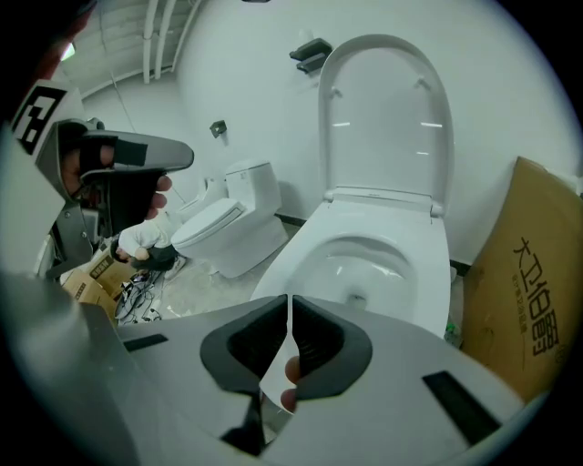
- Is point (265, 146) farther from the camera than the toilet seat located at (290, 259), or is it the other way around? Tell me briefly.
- Probably point (265, 146).
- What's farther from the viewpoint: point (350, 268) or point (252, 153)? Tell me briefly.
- The farther one is point (252, 153).
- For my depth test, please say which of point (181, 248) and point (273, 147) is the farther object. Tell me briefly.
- Point (273, 147) is further.
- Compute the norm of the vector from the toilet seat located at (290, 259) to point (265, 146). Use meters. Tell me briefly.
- That's roughly 0.905 m.
